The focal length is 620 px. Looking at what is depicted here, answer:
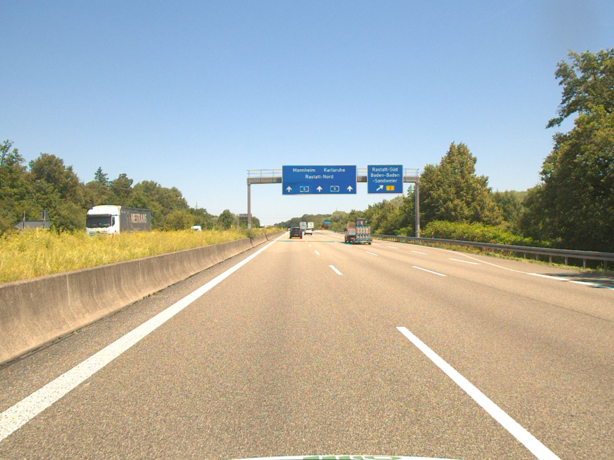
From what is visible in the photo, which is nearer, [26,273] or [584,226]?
[26,273]

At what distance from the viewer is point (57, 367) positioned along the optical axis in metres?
6.76

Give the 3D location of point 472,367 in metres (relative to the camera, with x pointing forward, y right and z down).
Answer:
(6.98, 1.87, 1.49)

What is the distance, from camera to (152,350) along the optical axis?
776 cm

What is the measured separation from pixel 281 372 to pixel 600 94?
4049 centimetres

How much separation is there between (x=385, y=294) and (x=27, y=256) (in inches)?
313

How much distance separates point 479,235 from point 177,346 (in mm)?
46436

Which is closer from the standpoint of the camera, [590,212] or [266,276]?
[266,276]

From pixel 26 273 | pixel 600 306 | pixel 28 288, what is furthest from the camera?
pixel 600 306

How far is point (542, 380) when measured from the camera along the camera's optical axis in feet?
20.9

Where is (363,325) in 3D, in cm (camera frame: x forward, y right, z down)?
(1010, 92, 149)

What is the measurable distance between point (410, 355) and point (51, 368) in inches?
163

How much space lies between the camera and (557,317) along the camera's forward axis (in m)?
11.3

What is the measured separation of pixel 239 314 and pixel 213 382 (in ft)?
16.4

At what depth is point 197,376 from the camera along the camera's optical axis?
21.6ft

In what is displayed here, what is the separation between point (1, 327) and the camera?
697 cm

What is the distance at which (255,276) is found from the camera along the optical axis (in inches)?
794

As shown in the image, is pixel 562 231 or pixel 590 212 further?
pixel 562 231

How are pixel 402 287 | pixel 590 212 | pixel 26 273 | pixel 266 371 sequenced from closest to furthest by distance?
pixel 266 371 < pixel 26 273 < pixel 402 287 < pixel 590 212

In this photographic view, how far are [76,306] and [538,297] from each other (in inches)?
410

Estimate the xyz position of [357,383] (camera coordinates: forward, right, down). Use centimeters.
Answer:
(619, 50, 146)

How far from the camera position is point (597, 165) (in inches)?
1479

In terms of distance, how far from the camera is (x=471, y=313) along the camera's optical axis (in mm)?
11657
